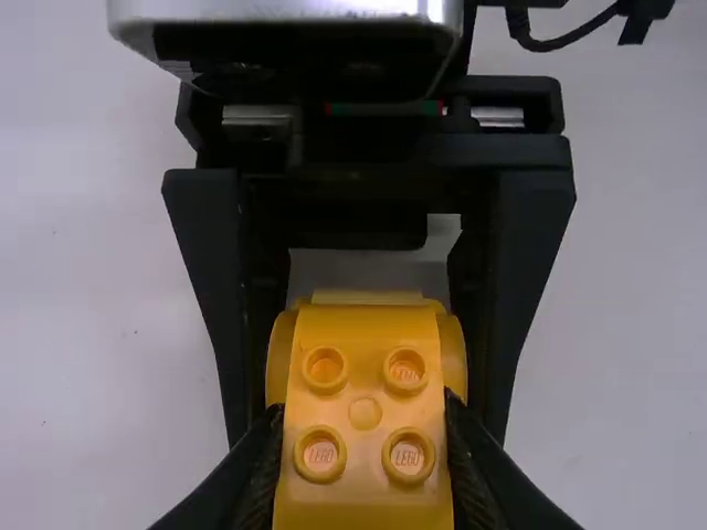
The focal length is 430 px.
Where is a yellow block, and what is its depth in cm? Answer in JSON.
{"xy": [359, 370], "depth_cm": 9.0}
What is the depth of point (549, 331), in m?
0.153
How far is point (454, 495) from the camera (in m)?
0.079
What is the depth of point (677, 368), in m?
0.146
